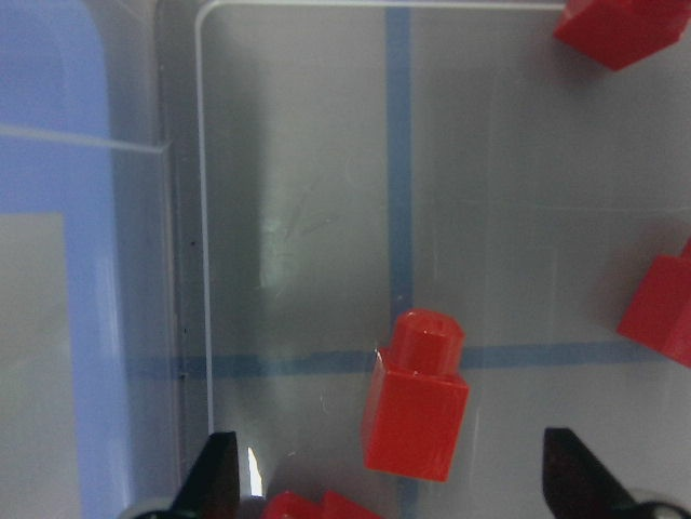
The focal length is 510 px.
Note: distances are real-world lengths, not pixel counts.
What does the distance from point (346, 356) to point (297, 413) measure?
0.04 meters

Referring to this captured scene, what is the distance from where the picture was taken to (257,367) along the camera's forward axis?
23.0 centimetres

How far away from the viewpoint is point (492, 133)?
0.718 feet

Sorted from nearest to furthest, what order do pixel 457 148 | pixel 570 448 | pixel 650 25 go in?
1. pixel 570 448
2. pixel 650 25
3. pixel 457 148

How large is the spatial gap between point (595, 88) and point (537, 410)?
14.7 cm

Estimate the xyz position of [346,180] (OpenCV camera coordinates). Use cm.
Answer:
(-0.4, -3.5, 22.0)

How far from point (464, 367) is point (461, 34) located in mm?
146

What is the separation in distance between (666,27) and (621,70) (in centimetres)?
3.3

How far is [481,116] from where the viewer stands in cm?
21.8

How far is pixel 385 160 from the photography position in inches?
8.64

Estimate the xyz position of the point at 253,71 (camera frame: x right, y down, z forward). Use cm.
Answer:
(-4.2, -7.8, 21.0)

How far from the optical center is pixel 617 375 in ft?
0.78

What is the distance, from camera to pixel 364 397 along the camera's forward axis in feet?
0.77

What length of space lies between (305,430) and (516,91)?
17.9 cm

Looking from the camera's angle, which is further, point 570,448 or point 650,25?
point 650,25

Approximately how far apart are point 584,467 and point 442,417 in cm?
8.8

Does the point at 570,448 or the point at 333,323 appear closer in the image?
the point at 570,448

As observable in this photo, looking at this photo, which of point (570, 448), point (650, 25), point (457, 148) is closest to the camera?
point (570, 448)

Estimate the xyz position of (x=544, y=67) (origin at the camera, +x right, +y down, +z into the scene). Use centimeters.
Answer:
(8.1, -8.1, 21.4)

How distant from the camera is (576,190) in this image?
224 mm

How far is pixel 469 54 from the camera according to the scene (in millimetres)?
213

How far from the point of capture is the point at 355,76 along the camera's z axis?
0.21 metres

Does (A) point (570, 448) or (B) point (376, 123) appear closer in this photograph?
(A) point (570, 448)
